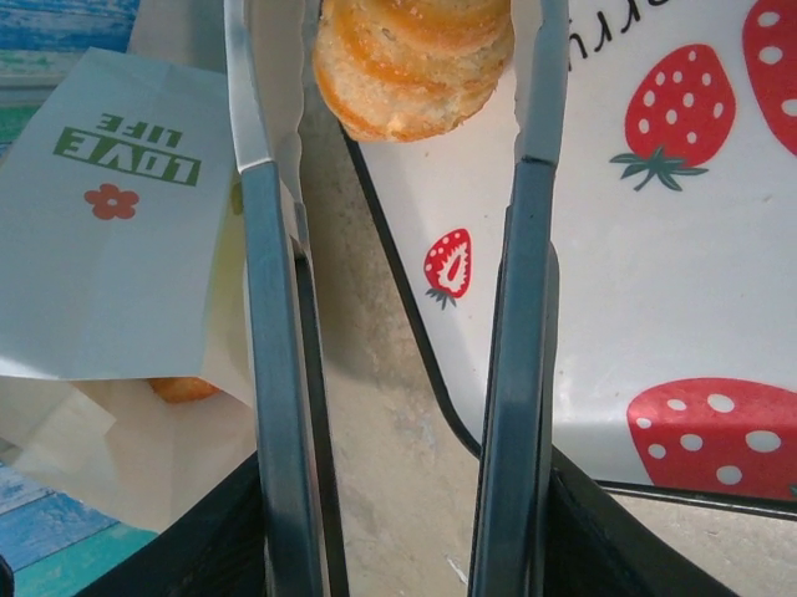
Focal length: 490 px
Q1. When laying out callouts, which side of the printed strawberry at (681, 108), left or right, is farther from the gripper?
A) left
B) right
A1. B

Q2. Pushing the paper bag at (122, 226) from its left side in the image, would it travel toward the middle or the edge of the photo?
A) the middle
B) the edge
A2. A

